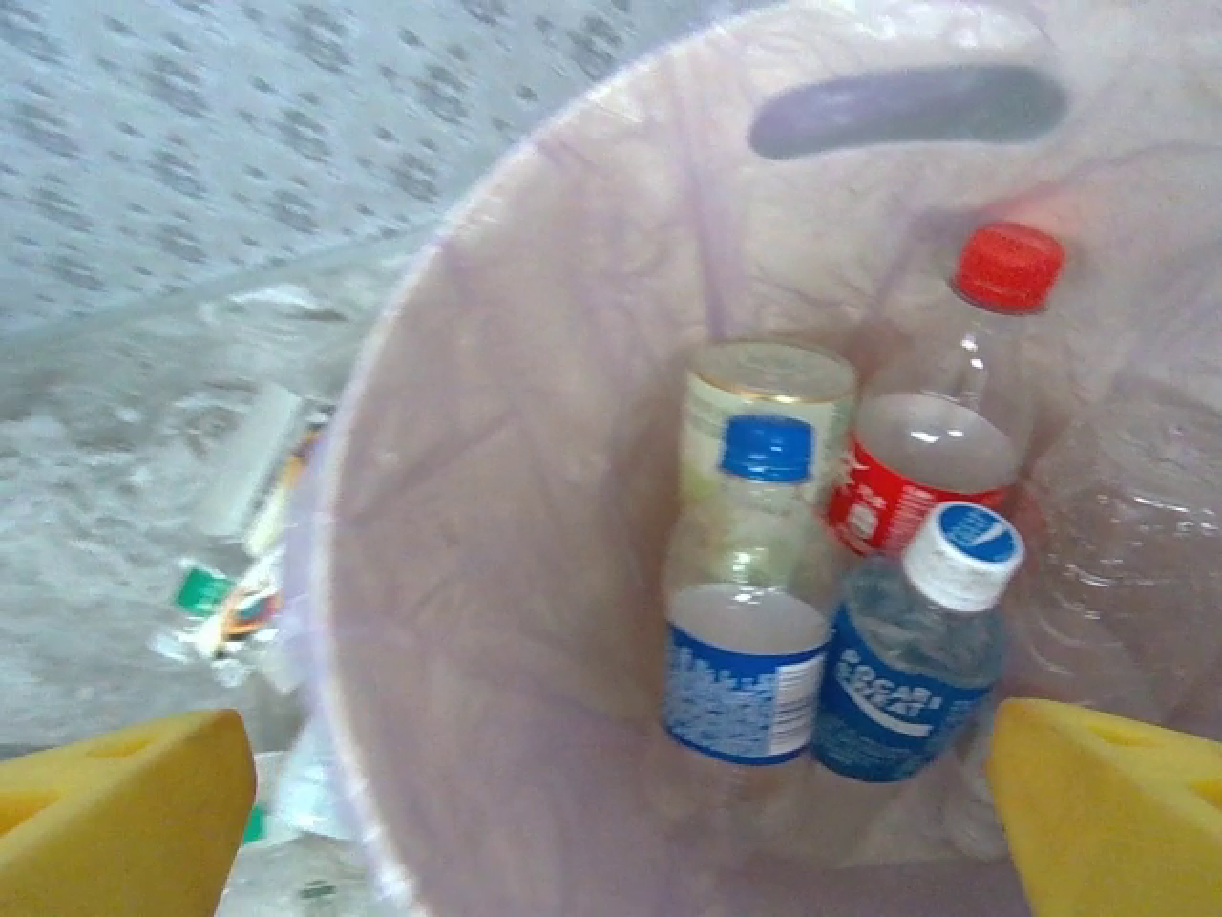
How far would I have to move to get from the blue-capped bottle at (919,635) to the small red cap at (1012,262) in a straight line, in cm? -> 12.1 cm.
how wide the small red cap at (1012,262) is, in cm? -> 2.8 cm.
